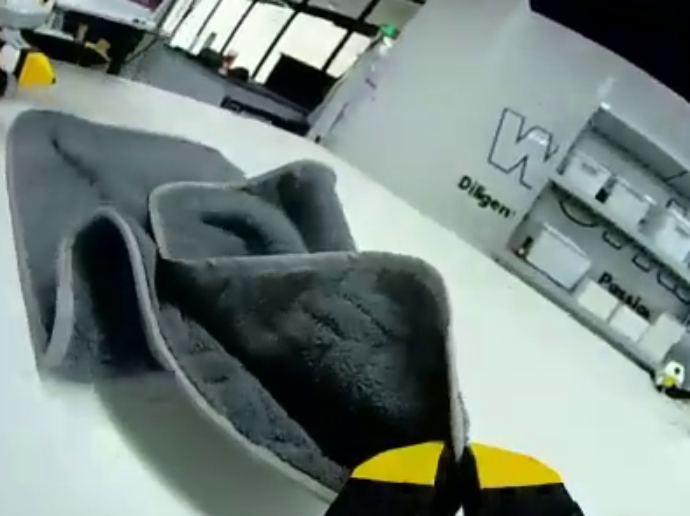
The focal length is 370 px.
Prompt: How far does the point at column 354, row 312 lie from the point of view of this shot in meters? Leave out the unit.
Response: 0.15

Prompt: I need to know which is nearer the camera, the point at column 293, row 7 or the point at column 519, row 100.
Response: point at column 519, row 100

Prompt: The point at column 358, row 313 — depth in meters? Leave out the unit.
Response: 0.15

